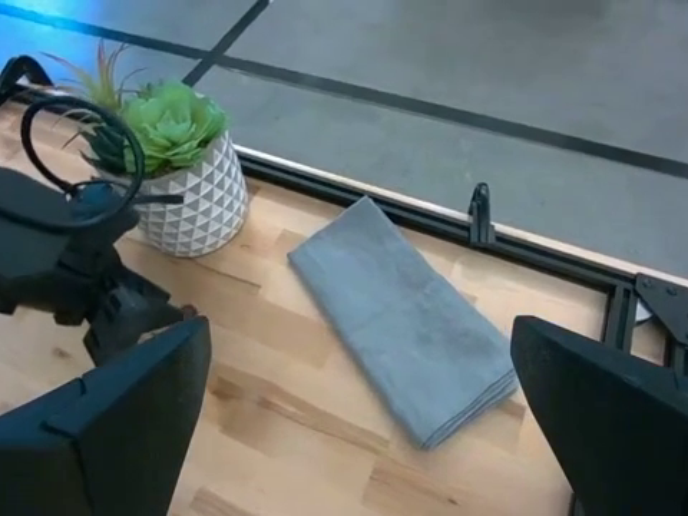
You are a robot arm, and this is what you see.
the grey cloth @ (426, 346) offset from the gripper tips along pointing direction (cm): 28.7
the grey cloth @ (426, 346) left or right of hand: right
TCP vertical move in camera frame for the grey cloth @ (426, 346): down
